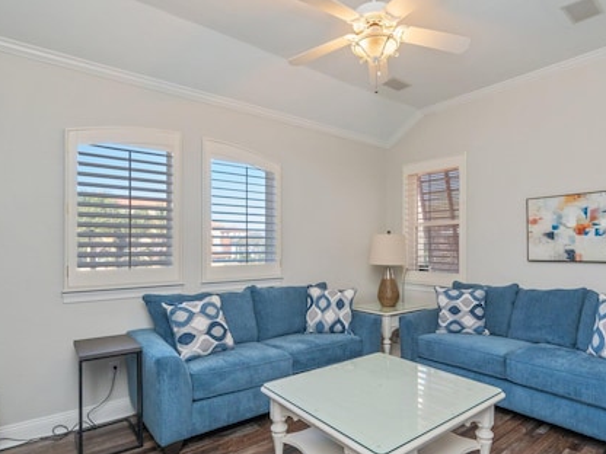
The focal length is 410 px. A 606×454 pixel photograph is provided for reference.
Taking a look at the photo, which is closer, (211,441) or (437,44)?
(437,44)

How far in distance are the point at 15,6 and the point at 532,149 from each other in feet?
12.8

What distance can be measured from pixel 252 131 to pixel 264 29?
1.04m

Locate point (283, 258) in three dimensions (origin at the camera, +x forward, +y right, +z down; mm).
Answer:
(4088, -169, 321)

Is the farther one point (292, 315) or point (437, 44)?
point (292, 315)

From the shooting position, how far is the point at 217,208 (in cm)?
371

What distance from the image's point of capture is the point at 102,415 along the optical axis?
3.09 m

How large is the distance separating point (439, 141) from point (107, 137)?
3.14 metres

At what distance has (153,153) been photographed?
3.41 metres

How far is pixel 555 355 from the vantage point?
263cm

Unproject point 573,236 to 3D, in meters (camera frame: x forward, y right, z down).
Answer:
(3.15, 2.28, 0.08)

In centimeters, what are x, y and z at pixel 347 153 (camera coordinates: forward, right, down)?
(465, 53, -83)

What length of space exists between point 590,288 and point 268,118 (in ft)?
10.6

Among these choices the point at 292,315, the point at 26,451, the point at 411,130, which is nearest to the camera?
the point at 26,451

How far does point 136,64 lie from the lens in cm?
325

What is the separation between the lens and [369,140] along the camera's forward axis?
4.81 meters

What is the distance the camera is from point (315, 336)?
349 cm

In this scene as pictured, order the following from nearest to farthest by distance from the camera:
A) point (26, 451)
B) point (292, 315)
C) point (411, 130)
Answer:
1. point (26, 451)
2. point (292, 315)
3. point (411, 130)

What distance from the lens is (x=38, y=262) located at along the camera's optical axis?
296cm

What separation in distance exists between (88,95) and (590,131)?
12.7ft

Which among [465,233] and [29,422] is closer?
[29,422]

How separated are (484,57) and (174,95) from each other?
2.55 metres

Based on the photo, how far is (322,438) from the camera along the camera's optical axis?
7.31 feet
